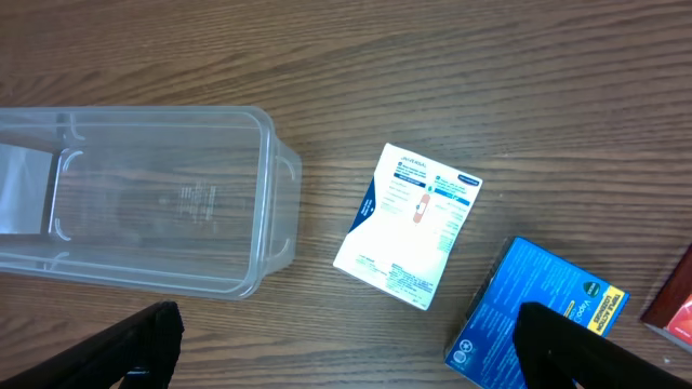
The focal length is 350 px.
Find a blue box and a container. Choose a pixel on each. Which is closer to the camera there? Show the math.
Blue box: pixel (536, 277), depth ≈ 25.3 cm
Container: pixel (174, 190), depth ≈ 36.3 cm
Depths: 25.3 < 36.3
Closer: blue box
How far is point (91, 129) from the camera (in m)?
0.322
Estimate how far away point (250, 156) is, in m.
0.347
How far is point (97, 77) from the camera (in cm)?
40.5
